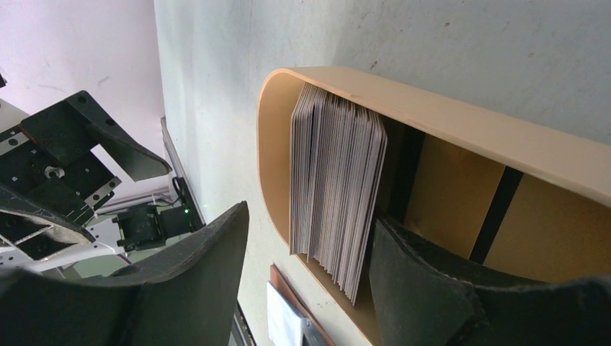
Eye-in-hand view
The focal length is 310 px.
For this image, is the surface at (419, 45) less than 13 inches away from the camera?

Yes

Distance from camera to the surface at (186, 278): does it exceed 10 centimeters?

No

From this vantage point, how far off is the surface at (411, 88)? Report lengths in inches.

5 inches

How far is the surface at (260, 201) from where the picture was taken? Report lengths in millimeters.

332 millimeters

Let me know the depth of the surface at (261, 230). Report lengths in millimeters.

349 millimeters

